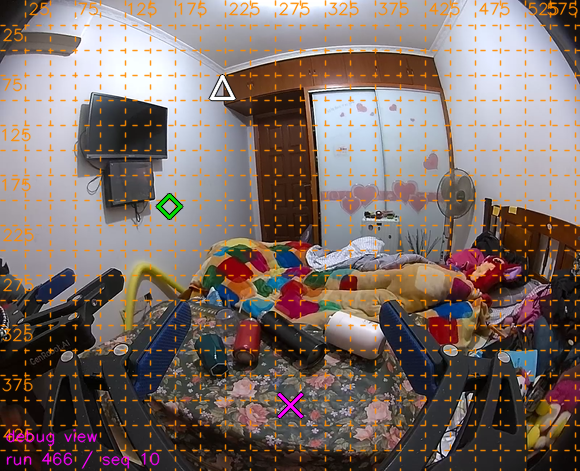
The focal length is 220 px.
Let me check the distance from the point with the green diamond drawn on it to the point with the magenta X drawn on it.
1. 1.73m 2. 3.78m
1
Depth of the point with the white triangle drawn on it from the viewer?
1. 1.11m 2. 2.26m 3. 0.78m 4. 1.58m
2
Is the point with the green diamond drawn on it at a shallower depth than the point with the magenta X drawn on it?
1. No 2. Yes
1
